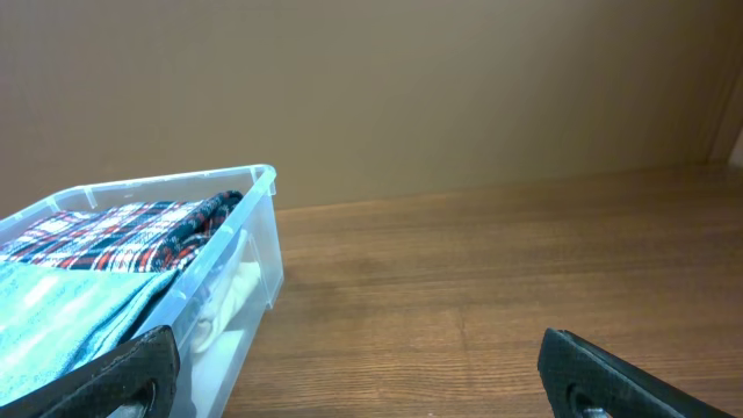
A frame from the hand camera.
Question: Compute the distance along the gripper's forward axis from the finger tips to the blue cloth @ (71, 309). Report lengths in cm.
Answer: 10.8 cm

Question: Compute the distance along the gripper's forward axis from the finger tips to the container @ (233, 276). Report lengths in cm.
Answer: 18.8 cm

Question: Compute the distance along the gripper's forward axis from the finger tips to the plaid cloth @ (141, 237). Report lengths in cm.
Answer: 20.7 cm

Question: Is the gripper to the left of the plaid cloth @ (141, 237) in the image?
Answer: No

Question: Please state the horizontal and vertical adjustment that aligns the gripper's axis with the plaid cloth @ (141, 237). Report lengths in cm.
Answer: Left 19.5 cm and down 8.5 cm

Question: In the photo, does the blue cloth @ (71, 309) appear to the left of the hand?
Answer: Yes

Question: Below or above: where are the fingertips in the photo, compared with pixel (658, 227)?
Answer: Below

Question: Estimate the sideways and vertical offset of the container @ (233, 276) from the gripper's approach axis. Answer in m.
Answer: Left 0.113 m and down 0.111 m

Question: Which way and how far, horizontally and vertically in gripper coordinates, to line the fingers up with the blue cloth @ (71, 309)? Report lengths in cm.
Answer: Left 18.2 cm and down 8.0 cm

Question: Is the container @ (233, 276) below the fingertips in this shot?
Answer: No

